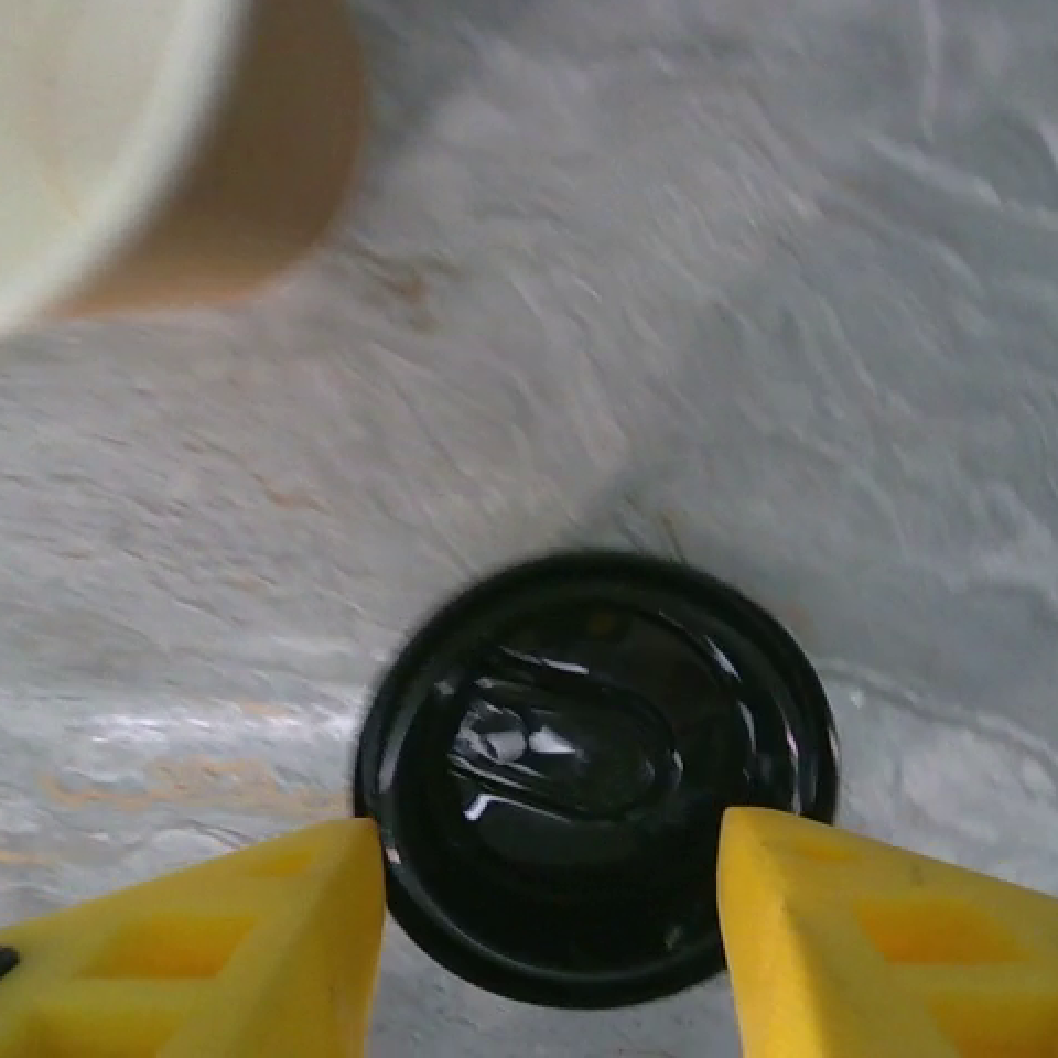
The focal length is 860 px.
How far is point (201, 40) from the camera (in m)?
0.075
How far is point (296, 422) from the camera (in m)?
0.174
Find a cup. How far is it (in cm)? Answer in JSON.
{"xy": [47, 159], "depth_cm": 16.4}
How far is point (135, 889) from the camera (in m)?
0.073
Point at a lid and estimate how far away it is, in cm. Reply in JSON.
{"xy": [563, 739], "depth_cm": 16.9}
